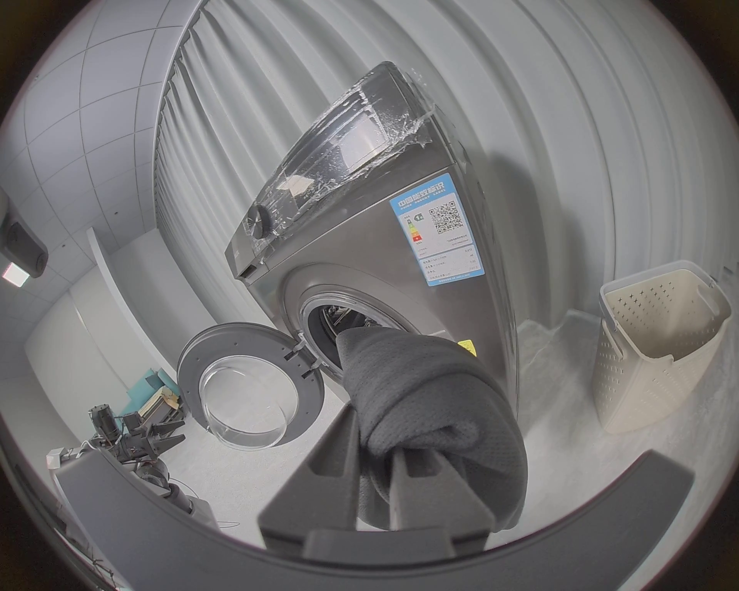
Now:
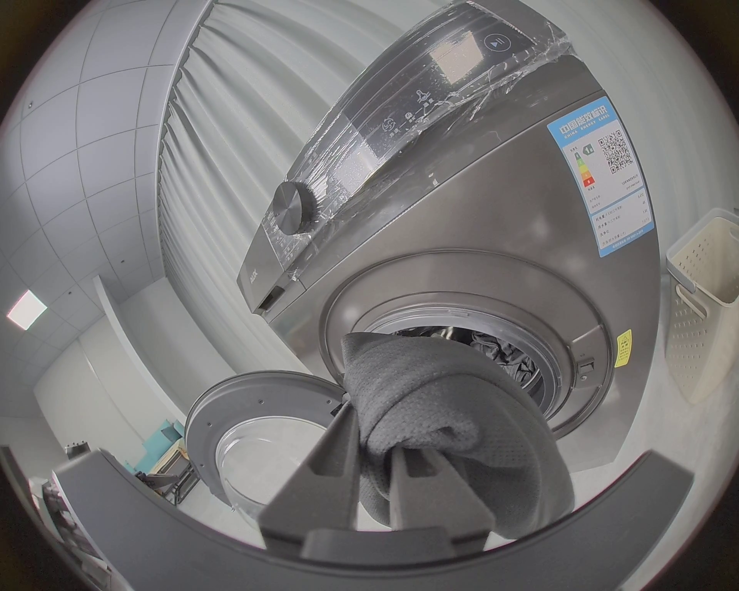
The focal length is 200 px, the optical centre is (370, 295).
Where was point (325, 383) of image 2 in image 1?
[283, 336]
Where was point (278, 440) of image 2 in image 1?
[245, 374]
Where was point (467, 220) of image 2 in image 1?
[348, 250]
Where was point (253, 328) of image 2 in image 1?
[239, 285]
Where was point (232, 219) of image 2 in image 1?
[226, 184]
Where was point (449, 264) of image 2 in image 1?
[344, 272]
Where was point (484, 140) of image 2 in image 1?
[354, 206]
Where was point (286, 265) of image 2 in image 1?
[257, 253]
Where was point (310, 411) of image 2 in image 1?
[271, 354]
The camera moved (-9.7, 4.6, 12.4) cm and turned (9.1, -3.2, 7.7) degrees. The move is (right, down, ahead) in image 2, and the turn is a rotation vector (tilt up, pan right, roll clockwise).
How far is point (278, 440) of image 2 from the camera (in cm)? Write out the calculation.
Match in image 1: (245, 374)
Lens distortion: too large to triangulate
Depth: about 31.4 cm
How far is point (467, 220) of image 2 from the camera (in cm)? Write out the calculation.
Match in image 1: (348, 250)
Lens distortion: too large to triangulate
Depth: about 14.5 cm
